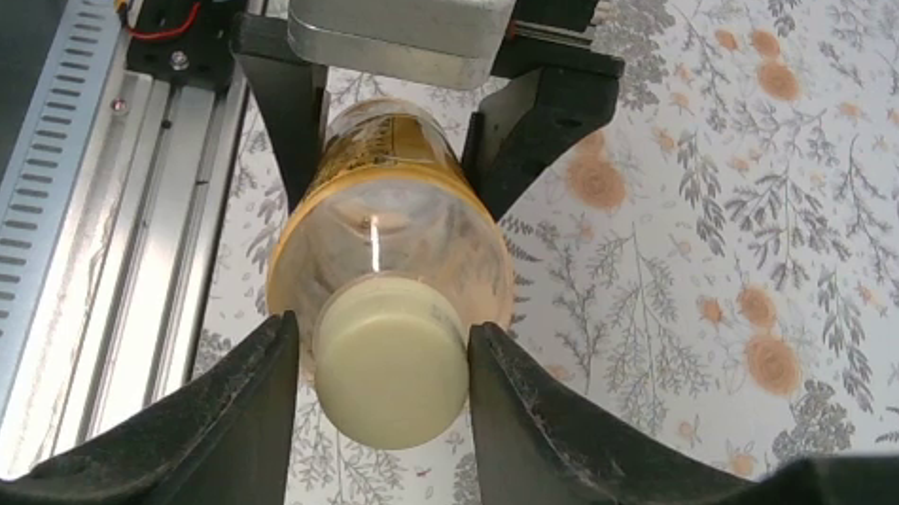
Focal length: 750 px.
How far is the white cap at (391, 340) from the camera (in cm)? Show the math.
Actual size: about 3.3 cm
Opposite edges: (391, 277), (391, 449)
Apparent size = 449 - 277 = 172 px
Depth = focal length * actual size / apparent size = 750 * 3.3 / 172 = 14.4 cm
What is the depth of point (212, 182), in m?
0.48
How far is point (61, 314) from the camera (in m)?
0.42
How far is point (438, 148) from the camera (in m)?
0.21
